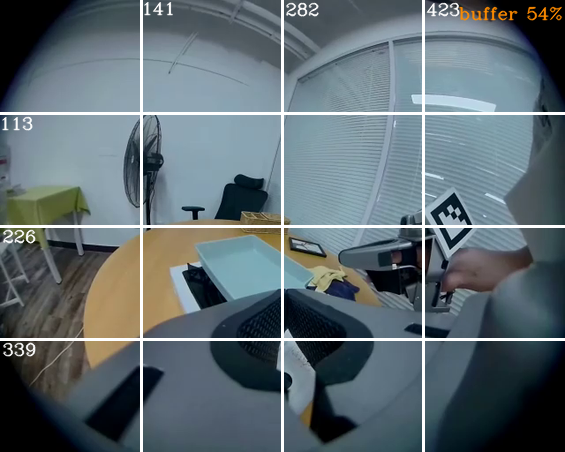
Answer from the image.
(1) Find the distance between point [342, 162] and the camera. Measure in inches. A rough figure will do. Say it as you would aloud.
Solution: Twenty-nine inches.
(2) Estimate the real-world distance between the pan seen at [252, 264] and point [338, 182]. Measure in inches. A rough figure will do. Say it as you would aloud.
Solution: Twenty-eight inches.
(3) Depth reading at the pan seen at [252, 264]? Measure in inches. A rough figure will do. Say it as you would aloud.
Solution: Eleven inches.
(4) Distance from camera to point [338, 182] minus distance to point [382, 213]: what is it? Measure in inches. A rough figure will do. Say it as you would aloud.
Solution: Eight inches.
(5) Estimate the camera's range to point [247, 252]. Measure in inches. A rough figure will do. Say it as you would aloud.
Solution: Thirteen inches.
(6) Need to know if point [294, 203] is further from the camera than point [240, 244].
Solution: Yes.
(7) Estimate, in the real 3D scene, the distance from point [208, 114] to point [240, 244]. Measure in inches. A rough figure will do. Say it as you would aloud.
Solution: Fifty-seven inches.
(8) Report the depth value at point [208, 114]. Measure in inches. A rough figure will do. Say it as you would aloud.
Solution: Thirty-nine inches.
